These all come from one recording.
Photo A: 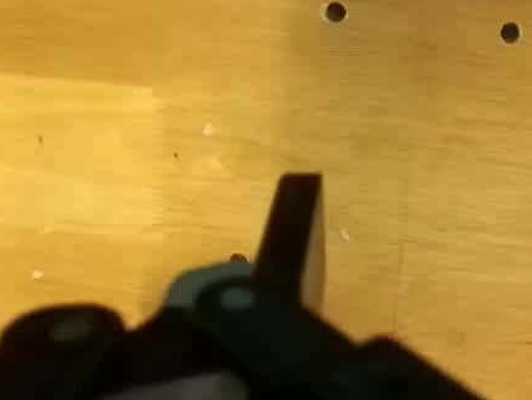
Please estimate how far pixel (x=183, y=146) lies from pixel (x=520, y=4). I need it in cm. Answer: About 17.5 centimeters.
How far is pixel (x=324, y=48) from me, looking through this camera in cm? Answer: About 42.1 centimeters.
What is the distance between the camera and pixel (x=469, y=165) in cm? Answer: About 42.0 centimeters.
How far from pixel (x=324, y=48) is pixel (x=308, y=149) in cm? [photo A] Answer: About 4.9 centimeters.
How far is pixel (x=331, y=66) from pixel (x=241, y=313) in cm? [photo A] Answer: About 32.0 centimeters.
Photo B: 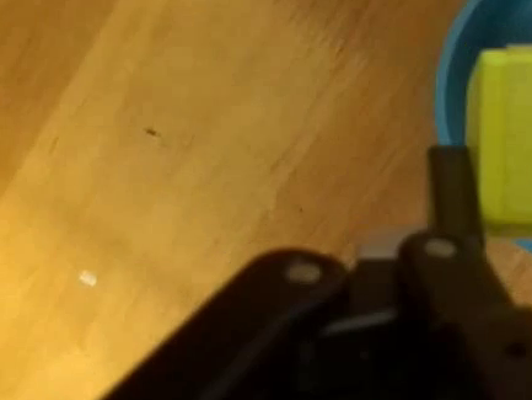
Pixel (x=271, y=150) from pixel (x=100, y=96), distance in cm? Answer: About 6.1 centimeters.
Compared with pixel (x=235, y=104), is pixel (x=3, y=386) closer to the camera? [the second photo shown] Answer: No.
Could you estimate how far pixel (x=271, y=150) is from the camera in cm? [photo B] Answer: About 30.3 centimeters.
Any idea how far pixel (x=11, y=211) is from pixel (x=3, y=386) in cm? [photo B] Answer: About 6.5 centimeters.
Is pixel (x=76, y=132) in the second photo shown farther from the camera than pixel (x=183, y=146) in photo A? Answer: No.
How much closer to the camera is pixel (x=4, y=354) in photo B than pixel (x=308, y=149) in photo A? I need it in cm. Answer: 8.9 centimeters.
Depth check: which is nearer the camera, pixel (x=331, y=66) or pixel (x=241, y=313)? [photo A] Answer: Pixel (x=241, y=313).
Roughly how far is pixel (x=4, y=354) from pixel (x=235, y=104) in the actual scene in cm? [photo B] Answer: About 12.7 centimeters.
